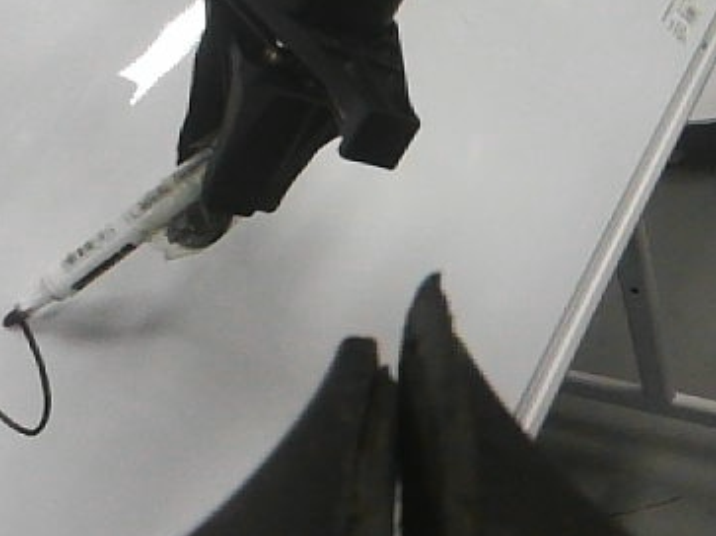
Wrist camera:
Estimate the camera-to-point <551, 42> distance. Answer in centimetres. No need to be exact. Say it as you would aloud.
fifty-nine centimetres
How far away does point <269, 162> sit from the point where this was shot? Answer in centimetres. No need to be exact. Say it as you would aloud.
thirty-five centimetres
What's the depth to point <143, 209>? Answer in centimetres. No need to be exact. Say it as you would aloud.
thirty-seven centimetres
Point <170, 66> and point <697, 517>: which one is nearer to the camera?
point <170, 66>
